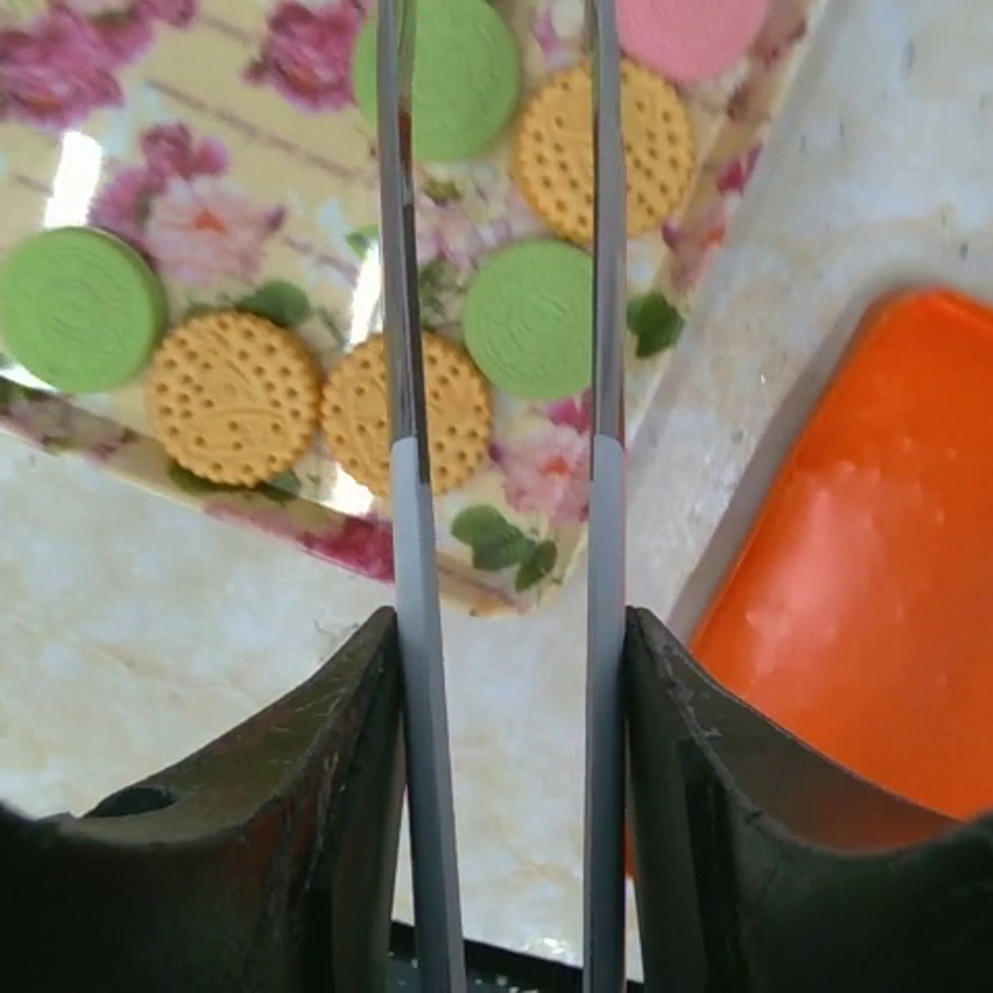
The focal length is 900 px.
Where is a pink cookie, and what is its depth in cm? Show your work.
Location: (663, 40)
Endpoints: (621, 41), (751, 41)
Size in the image = 751 − 621 = 130 px
Physical size ≈ 3.5 cm
Depth = focal length × physical size ÷ size in the image = 900 × 3.5 ÷ 130 = 24.2 cm
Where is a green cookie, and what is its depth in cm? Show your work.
Location: (77, 290)
Endpoints: (16, 246), (140, 371)
Size in the image = √((140 − 16)² + (371 − 246)²) = 176 px
Physical size ≈ 4.6 cm
Depth = focal length × physical size ÷ size in the image = 900 × 4.6 ÷ 176 = 23.5 cm
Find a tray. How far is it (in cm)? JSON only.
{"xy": [152, 118], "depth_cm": 24.0}
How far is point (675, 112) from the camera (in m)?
0.23
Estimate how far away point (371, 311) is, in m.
0.25
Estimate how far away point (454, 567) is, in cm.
26.8
